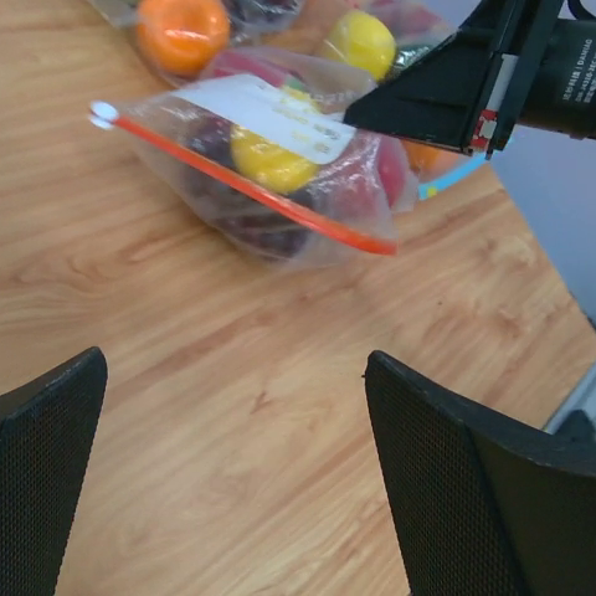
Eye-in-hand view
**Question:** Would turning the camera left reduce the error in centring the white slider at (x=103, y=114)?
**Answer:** yes

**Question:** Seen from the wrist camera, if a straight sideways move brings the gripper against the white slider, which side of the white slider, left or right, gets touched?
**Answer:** right

